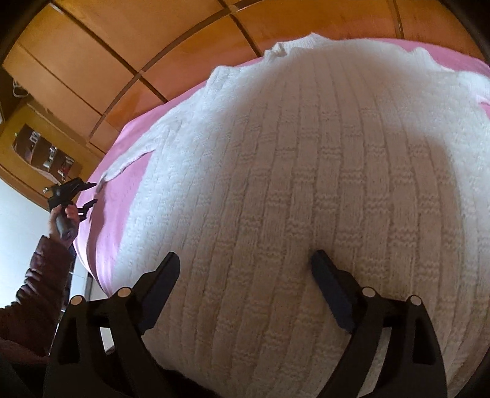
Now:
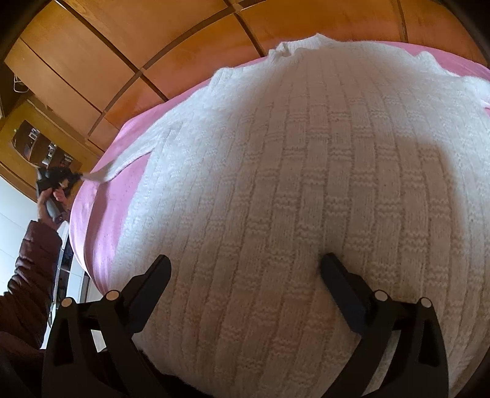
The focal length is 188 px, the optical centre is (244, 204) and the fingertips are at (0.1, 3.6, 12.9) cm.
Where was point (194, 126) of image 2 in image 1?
[193, 128]
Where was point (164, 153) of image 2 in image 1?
[163, 154]
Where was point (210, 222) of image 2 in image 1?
[207, 220]
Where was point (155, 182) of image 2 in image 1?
[155, 183]
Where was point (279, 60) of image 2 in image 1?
[275, 61]
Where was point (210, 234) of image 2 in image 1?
[206, 231]
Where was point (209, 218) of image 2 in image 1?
[205, 216]
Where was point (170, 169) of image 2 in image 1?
[169, 170]
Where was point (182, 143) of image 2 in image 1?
[181, 144]
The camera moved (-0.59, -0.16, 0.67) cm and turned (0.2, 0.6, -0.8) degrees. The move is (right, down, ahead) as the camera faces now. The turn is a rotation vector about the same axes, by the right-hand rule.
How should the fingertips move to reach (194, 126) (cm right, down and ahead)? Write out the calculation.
Same point in image 1: (193, 128)
Lens distortion: small
Without the rotation = (193, 128) rotated by (-0.2, -0.6, 0.8) degrees = (192, 128)
Parallax in x = 192 - 194 = -2 px, too small to triangulate
Depth by eye ≈ 22.3 cm
Right of the camera ≈ -6.4 cm
Down from the camera ≈ -10.1 cm
Offset = (right, down, depth) - fingertips = (-6.4, -10.1, 22.3) - (0.1, 3.6, 12.9) = (-6.5, -13.7, 9.4) cm
Would closing now pinch that exact spot? no
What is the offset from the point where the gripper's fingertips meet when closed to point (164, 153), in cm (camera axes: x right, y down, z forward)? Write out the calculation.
Same point in image 1: (163, 154)
Lens distortion: small
Without the rotation = (163, 154) rotated by (-0.2, -0.6, 0.8) degrees = (161, 153)
Parallax in x = 161 - 164 = -3 px, too small to triangulate
Depth by eye ≈ 22.7 cm
Right of the camera ≈ -10.6 cm
Down from the camera ≈ -6.8 cm
Offset = (right, down, depth) - fingertips = (-10.6, -6.8, 22.7) - (0.1, 3.6, 12.9) = (-10.7, -10.4, 9.8) cm
Would closing now pinch that exact spot? no
